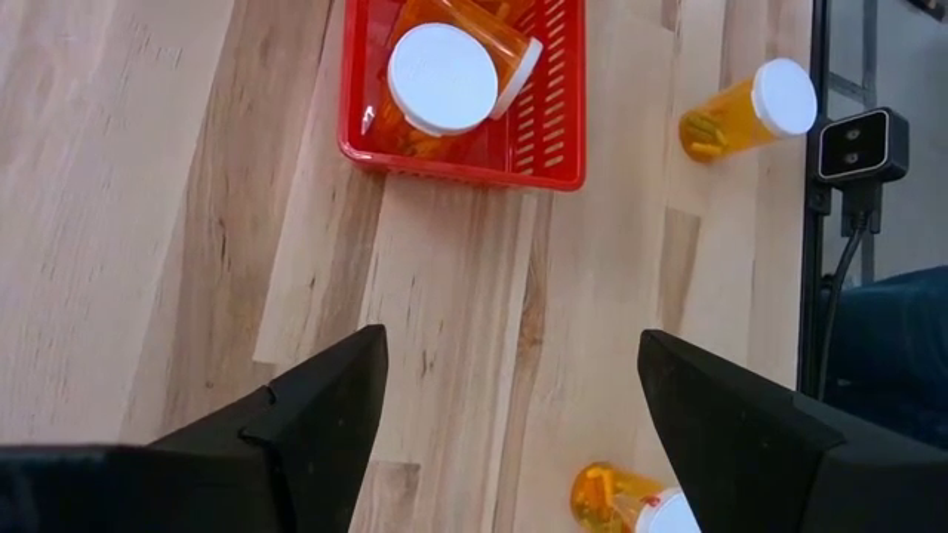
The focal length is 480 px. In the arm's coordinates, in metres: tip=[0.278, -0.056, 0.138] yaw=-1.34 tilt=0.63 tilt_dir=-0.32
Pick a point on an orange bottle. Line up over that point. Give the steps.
Orange bottle: at (514, 49)
Going straight down, the gripper lands at: (395, 355)
Offset right in the picture: about 0.043 m
Offset up in the picture: about 0.146 m
Picture right, in the arm's axes = (cos(yaw), sin(yaw)) = (cos(-1.34), sin(-1.34)) = (0.229, -0.973)
Picture up, in the arm's axes = (-sin(yaw), cos(yaw)) = (0.973, 0.229)
Move = offset right * picture right + offset up * picture up = 0.043 * (0.229, -0.973) + 0.146 * (0.973, 0.229) = (0.152, -0.008) m
New position = tip + move = (0.278, -0.056) + (0.152, -0.008) = (0.430, -0.064) m
Distance to move = sqrt(0.152^2 + (-0.008)^2) = 0.152 m
Already lined up (within 0.02 m)? 0.152 >= 0.02, so no
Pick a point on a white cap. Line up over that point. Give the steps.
White cap: at (785, 94)
Going straight down, the gripper lands at: (395, 355)
Offset right in the picture: about 0.205 m
Offset up in the picture: about 0.147 m
Picture right, in the arm's axes = (cos(yaw), sin(yaw)) = (cos(-1.34), sin(-1.34)) = (0.229, -0.973)
Picture up, in the arm's axes = (-sin(yaw), cos(yaw)) = (0.973, 0.229)
Move = offset right * picture right + offset up * picture up = 0.205 * (0.229, -0.973) + 0.147 * (0.973, 0.229) = (0.190, -0.166) m
New position = tip + move = (0.278, -0.056) + (0.190, -0.166) = (0.468, -0.222) m
Distance to move = sqrt(0.190^2 + (-0.166)^2) = 0.252 m
Already lined up (within 0.02 m)? 0.252 >= 0.02, so no
